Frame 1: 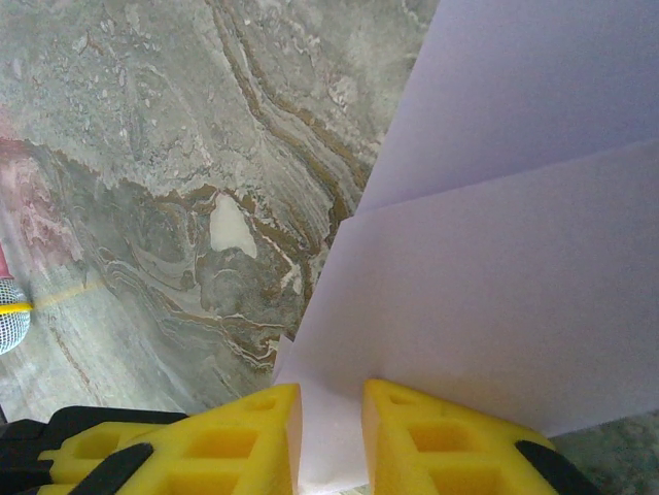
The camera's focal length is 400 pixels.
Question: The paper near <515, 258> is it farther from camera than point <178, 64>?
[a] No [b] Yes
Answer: [a] No

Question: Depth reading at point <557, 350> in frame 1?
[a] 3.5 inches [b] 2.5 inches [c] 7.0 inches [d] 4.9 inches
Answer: [b] 2.5 inches

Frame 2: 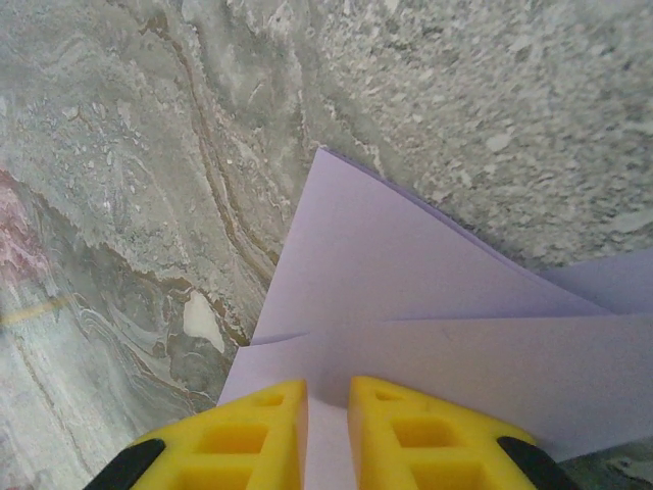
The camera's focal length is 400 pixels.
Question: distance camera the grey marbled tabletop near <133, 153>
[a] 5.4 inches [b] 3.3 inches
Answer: [a] 5.4 inches

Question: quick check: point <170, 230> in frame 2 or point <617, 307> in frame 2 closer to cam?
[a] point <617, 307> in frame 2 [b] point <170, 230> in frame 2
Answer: [a] point <617, 307> in frame 2

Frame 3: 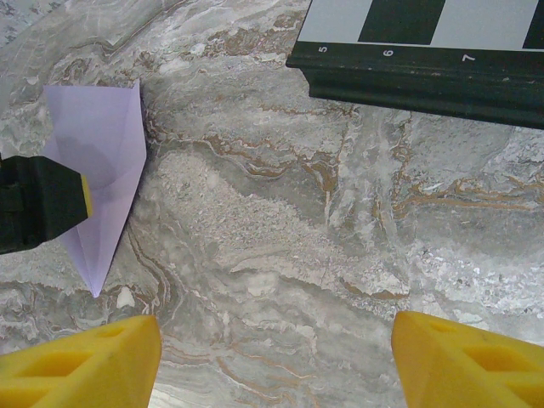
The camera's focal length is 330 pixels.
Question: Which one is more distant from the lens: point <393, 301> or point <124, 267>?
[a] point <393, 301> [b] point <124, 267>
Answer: [b] point <124, 267>

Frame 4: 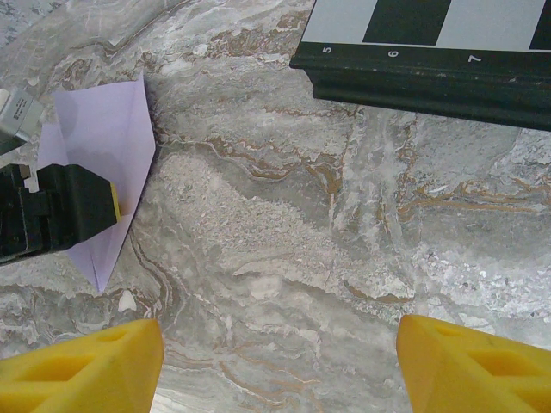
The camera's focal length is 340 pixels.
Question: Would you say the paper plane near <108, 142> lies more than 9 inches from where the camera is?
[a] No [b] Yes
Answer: [b] Yes

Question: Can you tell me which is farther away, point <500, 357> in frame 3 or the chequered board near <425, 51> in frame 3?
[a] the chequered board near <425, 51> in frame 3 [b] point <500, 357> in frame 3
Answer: [a] the chequered board near <425, 51> in frame 3

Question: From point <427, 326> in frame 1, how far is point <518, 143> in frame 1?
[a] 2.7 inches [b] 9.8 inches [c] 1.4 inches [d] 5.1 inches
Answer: [c] 1.4 inches

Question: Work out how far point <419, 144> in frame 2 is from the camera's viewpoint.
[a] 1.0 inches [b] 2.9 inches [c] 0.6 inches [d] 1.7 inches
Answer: [b] 2.9 inches

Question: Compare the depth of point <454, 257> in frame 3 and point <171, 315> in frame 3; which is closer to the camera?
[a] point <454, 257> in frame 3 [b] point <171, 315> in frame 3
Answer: [a] point <454, 257> in frame 3

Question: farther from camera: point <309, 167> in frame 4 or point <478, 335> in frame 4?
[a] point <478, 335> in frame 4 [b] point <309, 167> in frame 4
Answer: [b] point <309, 167> in frame 4

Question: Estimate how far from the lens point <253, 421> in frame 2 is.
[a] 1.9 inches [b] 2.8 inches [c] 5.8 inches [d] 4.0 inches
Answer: [b] 2.8 inches

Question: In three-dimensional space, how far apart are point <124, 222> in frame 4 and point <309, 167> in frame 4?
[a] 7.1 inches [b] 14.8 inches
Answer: [a] 7.1 inches

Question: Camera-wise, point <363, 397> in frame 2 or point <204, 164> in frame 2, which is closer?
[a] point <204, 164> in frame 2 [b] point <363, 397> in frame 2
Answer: [b] point <363, 397> in frame 2

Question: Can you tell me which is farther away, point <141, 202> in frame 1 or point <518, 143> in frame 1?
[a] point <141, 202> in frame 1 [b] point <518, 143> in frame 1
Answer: [a] point <141, 202> in frame 1

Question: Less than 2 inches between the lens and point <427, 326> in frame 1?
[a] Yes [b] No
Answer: [b] No

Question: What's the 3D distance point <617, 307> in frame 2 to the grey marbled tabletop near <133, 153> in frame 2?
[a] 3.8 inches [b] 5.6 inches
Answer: [b] 5.6 inches

